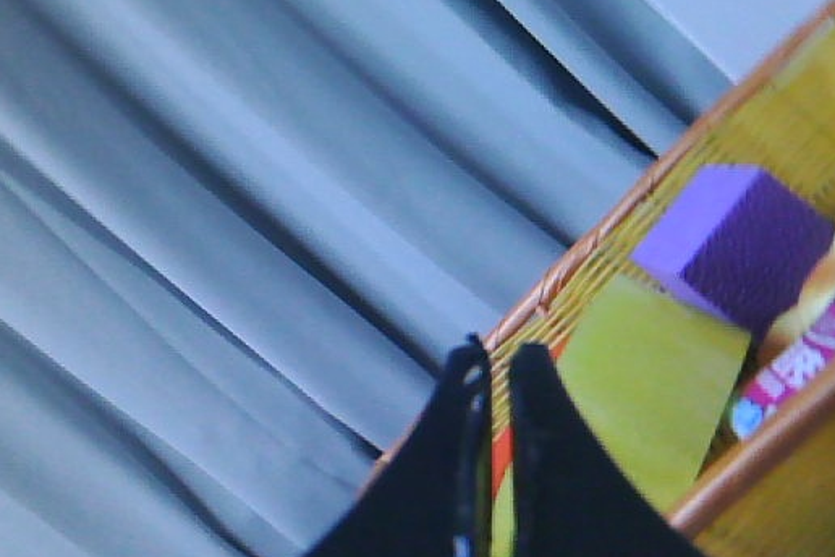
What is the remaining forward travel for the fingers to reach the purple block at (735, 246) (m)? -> 0.204
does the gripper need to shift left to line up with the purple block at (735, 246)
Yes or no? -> no
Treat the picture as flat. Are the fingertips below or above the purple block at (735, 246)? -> below
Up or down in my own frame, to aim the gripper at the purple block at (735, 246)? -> down
